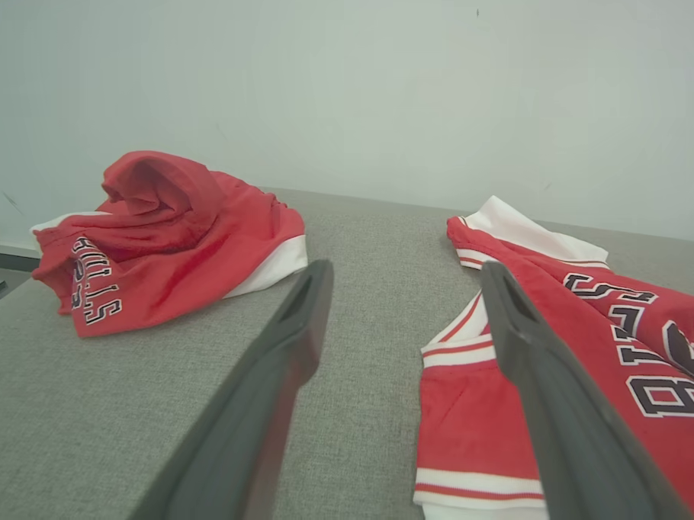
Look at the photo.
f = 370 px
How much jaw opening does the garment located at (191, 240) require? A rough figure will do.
0.11 m
